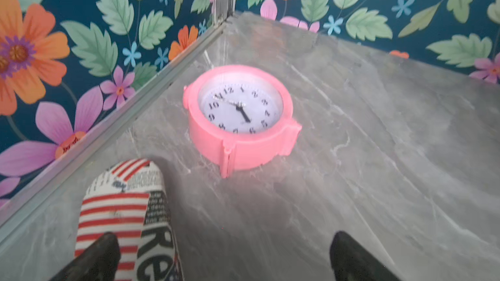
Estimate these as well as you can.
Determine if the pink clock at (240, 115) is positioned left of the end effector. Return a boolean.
False
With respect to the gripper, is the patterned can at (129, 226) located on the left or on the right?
Left, judging by the image.
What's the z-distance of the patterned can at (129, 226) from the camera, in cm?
Approximately 13.8 cm.
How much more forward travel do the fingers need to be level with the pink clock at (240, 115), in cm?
Estimated 13.2 cm.
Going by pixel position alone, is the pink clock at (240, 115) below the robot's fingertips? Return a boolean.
False.
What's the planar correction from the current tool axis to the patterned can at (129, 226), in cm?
You'd move 6.3 cm left and 3.1 cm down.
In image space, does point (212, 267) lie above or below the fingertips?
Point (212, 267) appears below the fingertips in the picture.
